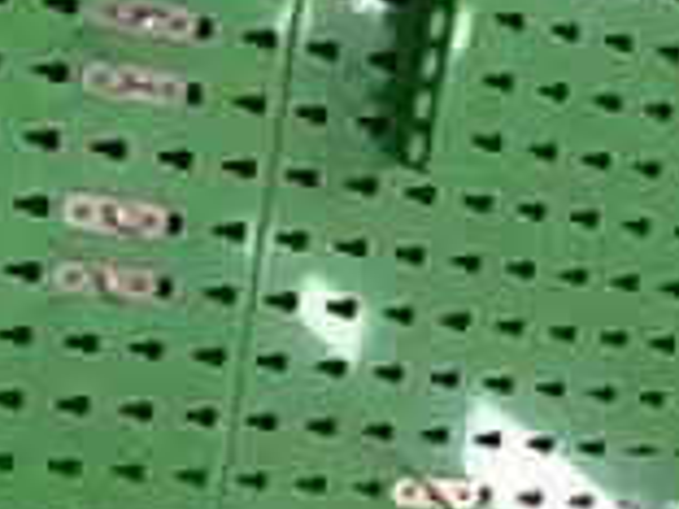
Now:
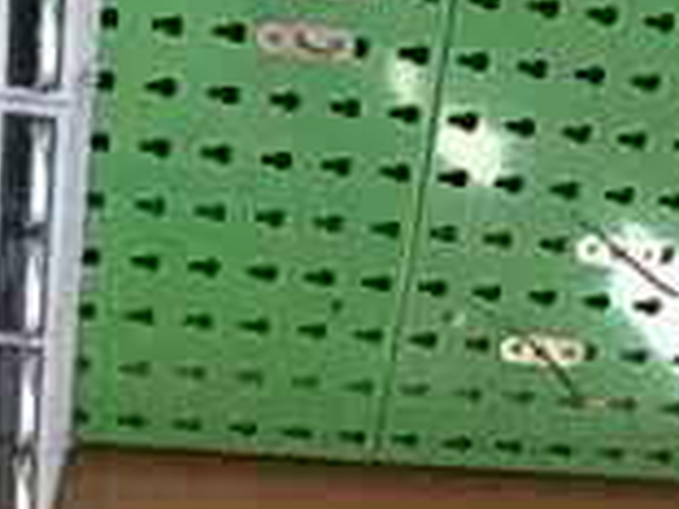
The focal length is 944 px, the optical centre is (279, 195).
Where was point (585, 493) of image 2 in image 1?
out of view
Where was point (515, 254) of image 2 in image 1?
[329, 499]
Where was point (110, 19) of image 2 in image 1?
out of view
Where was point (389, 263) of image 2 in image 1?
out of view
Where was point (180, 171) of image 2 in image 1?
out of view
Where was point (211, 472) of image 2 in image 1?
out of view
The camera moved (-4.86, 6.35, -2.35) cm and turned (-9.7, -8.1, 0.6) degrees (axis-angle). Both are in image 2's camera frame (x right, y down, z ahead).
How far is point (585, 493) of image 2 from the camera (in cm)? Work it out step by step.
In image 1: out of view, so can't triangulate
Estimated depth: about 83.9 cm
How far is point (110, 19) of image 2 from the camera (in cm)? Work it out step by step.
In image 1: out of view, so can't triangulate
Estimated depth: about 71.2 cm
